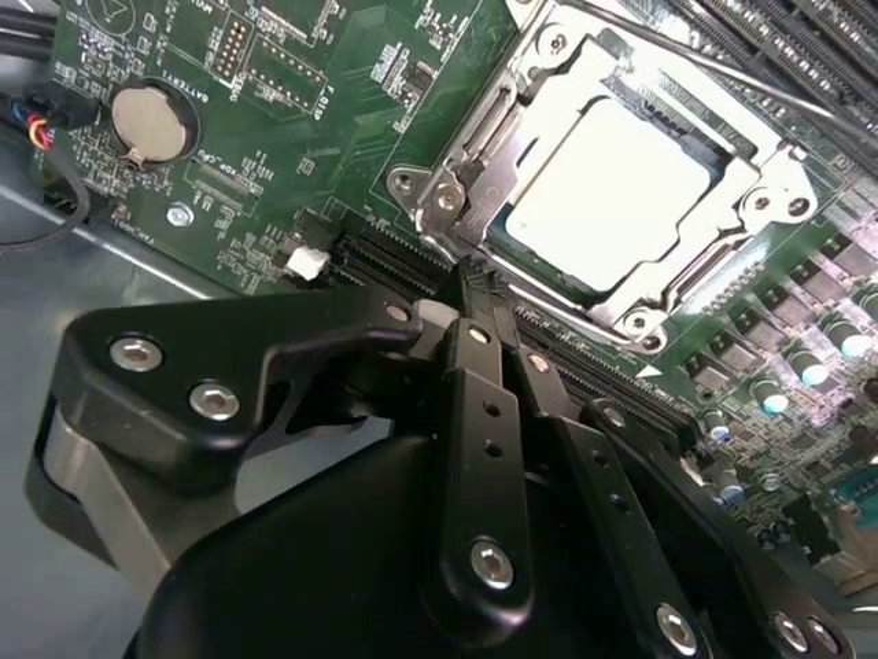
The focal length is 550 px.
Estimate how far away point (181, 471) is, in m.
0.07
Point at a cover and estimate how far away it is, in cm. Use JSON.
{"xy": [746, 177], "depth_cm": 13.9}
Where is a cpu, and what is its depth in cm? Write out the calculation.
Location: (620, 188)
Opposite edges: (561, 269), (660, 132)
Span in pixels = sqrt((660 - 561)**2 + (269 - 132)**2) = 169 px
True span ~ 4.3 cm
Depth = focal length * true span / span in pixels = 550 * 4.3 / 169 = 14.0 cm
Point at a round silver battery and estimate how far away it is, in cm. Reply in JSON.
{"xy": [155, 122], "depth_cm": 14.4}
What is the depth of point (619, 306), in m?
0.16
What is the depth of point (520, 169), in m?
0.14
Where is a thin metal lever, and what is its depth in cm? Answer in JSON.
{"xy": [690, 52], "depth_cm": 12.9}
